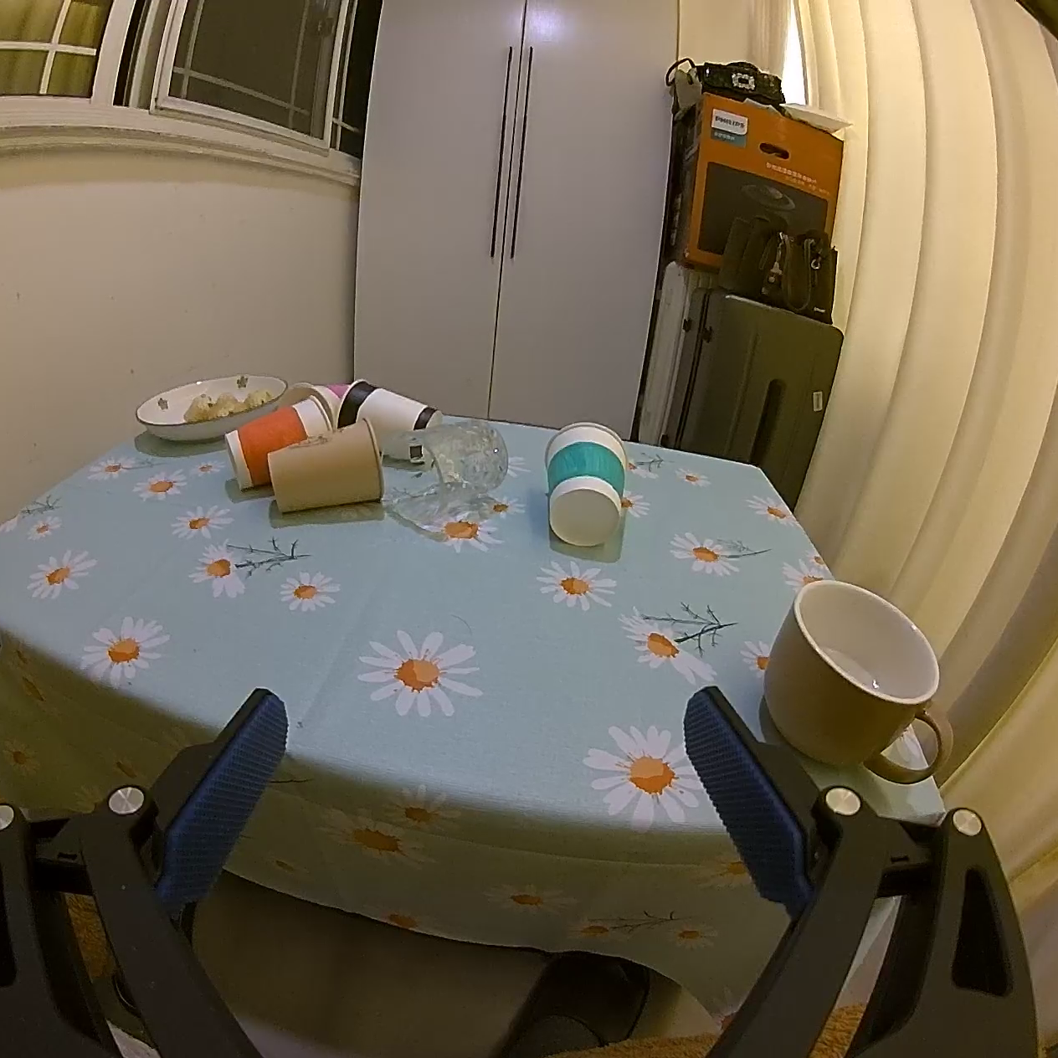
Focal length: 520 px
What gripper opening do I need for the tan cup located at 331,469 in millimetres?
57 mm
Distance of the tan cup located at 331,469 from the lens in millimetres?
388 mm
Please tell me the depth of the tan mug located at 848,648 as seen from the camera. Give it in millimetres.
260 mm
